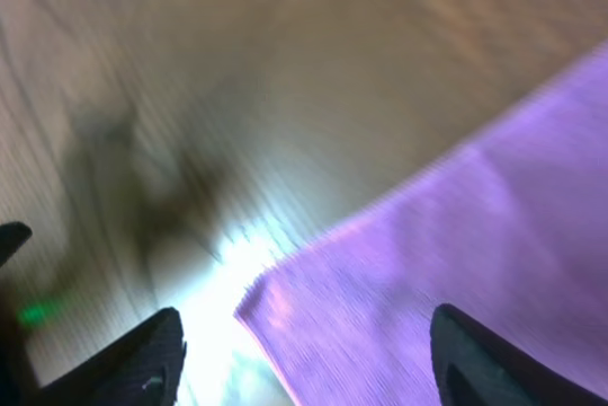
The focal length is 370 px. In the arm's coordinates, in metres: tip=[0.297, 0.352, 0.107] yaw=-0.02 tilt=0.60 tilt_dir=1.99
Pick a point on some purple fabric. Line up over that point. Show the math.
Purple fabric: pixel (518, 235)
Spot straight below the gripper: (358, 286)
Error right in the image ≈ 0.080 m
Error up in the image ≈ 0.028 m
Image right, in the arm's axes = (cos(yaw), sin(yaw)) = (cos(-0.02), sin(-0.02)) = (1.000, -0.020)
Image up, in the arm's axes = (-sin(yaw), cos(yaw)) = (0.020, 1.000)
Move = error right * image right + error up * image up = 0.080 * (1.000, -0.020) + 0.028 * (0.020, 1.000) = (0.081, 0.026) m
Target = tip + move = (0.297, 0.352) + (0.081, 0.026) = (0.378, 0.378) m
Distance to move = sqrt(0.081^2 + 0.026^2) = 0.085 m
Lined up already (within 0.02 m)? 0.085 >= 0.02, so no
